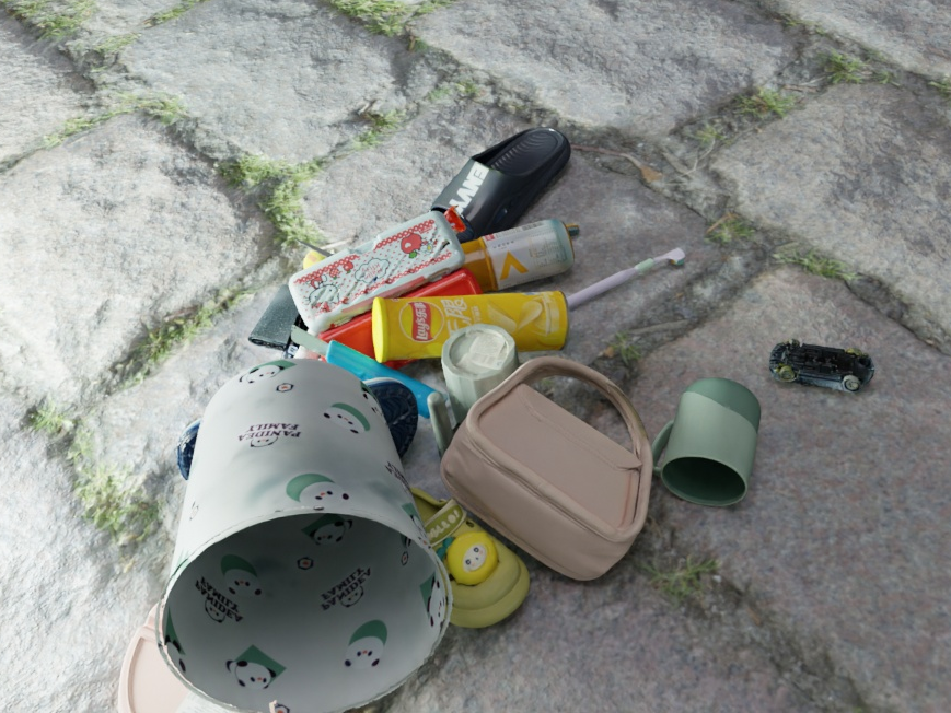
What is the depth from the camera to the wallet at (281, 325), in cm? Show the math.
Opposite edges: (287, 284), (251, 343)
Physical span across the line of sight ≈ 8.4 cm
Span in the image = √((287 − 251)² + (343 − 284)²) = 69 px
Focal length ≈ 1000 px
Distance = focal length × physical span ÷ span in the image = 1000 × 8.4 ÷ 69 = 121.7 cm
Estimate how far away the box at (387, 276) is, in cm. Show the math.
Opposite edges: (297, 307), (464, 227)
Physical span across the line of sight ≈ 21.3 cm
Span in the image = √((464 − 297)² + (307 − 227)²) = 185 px
Distance = focal length × physical span ÷ span in the image = 1000 × 21.3 ÷ 185 = 115.1 cm
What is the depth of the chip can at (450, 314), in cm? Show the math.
Opposite edges: (371, 331), (568, 322)
Physical span across the line of sight ≈ 21.9 cm
Span in the image = √((568 − 371)² + (331 − 322)²) = 197 px
Distance = focal length × physical span ÷ span in the image = 1000 × 21.9 ÷ 197 = 111.2 cm
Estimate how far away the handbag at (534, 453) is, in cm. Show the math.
Opposite edges: (468, 411), (643, 528)
Physical span across the line of sight ≈ 20.8 cm
Span in the image = √((643 − 468)² + (528 − 411)²) = 211 px
Distance = focal length × physical span ÷ span in the image = 1000 × 20.8 ÷ 211 = 98.6 cm
